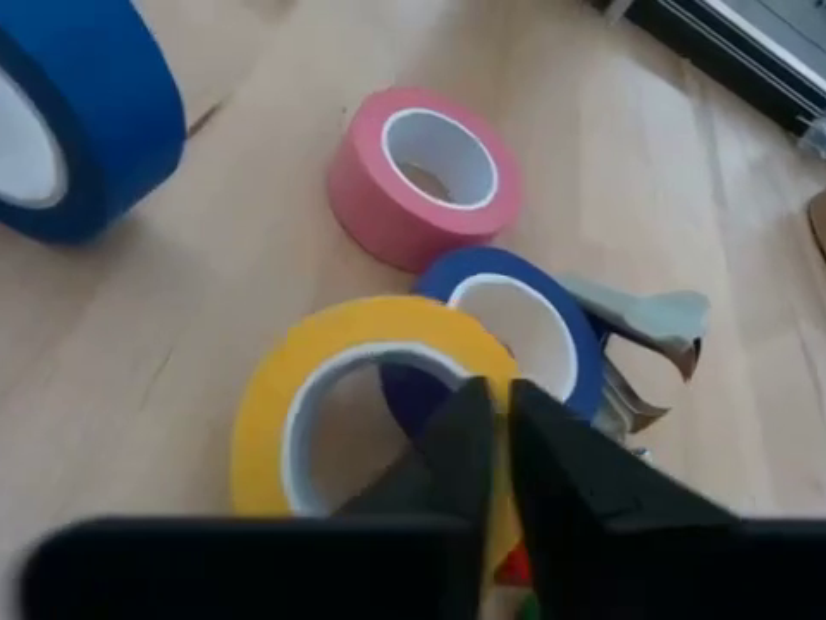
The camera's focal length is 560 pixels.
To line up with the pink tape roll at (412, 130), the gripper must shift left.
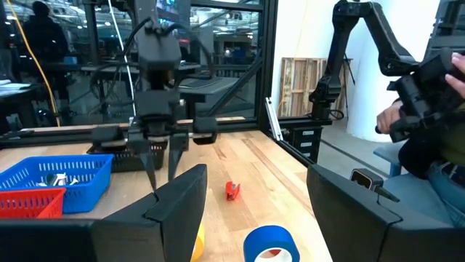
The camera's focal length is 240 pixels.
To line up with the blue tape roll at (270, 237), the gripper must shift right.
